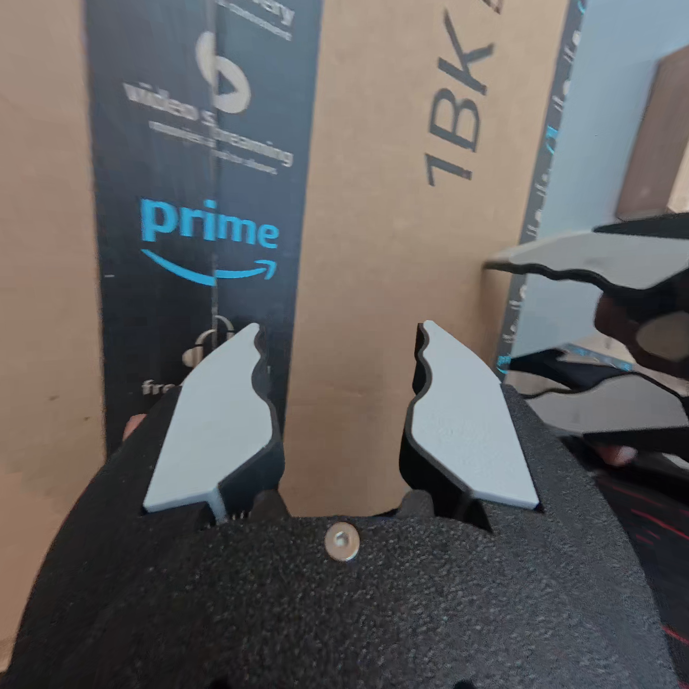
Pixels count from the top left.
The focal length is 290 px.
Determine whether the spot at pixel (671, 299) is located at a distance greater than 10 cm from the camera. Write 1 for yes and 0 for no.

1

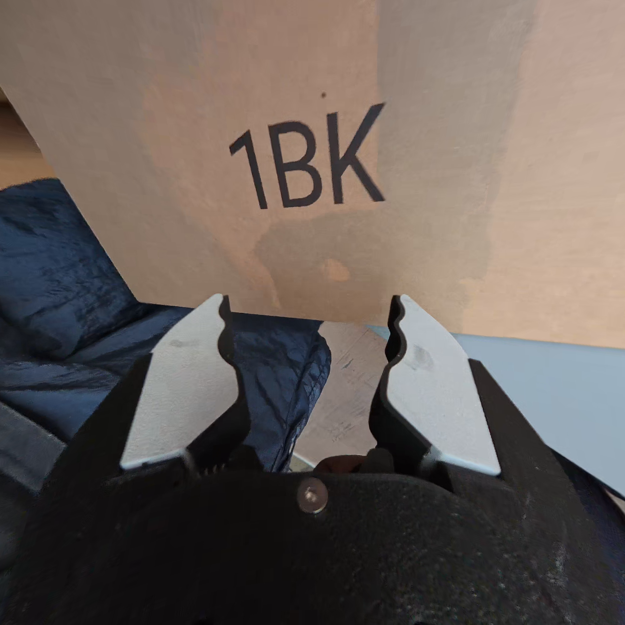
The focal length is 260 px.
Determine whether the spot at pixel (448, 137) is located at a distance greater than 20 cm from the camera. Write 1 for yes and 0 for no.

0

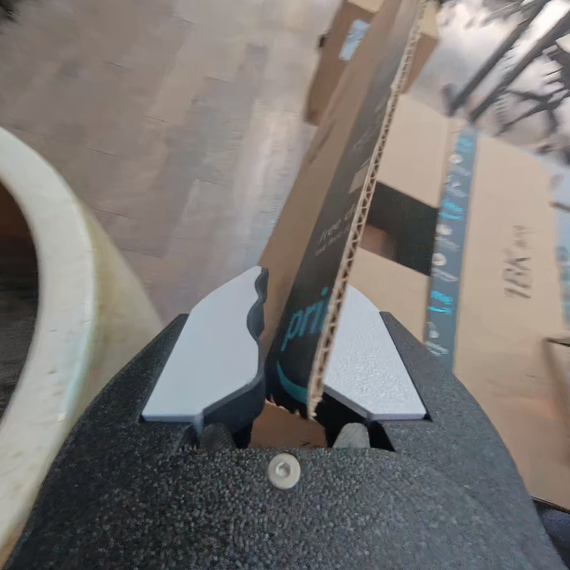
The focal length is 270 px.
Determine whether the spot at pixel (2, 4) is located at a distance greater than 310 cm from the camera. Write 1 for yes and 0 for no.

0

